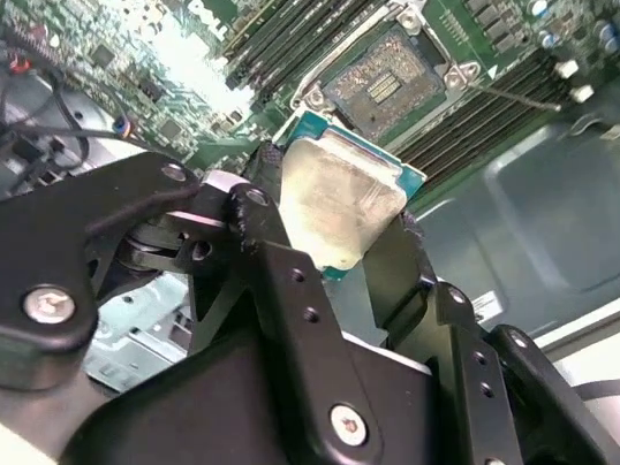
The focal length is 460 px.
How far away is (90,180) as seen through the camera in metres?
0.086

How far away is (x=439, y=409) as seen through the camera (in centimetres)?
8.4

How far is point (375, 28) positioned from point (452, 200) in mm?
128

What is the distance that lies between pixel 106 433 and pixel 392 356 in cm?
5.6

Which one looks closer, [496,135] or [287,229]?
[287,229]

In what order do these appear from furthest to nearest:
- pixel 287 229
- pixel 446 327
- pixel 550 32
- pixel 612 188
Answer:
1. pixel 550 32
2. pixel 612 188
3. pixel 287 229
4. pixel 446 327

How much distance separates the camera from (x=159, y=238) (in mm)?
101

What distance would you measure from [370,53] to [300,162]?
16.2 cm

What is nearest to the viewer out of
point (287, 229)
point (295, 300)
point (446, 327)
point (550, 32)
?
point (295, 300)

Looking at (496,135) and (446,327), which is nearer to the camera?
(446,327)

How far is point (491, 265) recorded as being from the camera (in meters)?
0.260

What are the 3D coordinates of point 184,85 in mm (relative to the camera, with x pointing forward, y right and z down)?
(285, -78, -92)

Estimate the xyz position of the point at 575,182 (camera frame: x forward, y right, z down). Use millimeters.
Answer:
(259, 150, -28)

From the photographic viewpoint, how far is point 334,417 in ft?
0.203

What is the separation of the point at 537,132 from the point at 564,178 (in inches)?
1.95

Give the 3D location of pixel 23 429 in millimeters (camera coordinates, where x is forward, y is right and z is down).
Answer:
(54, -35, 24)

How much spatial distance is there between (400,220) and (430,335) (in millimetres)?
50

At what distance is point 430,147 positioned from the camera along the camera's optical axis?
30.8 centimetres

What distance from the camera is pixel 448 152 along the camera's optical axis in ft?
1.013

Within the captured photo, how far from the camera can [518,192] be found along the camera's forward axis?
284mm

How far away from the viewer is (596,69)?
0.914 ft

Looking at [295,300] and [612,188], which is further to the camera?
[612,188]

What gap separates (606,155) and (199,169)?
25.1 centimetres
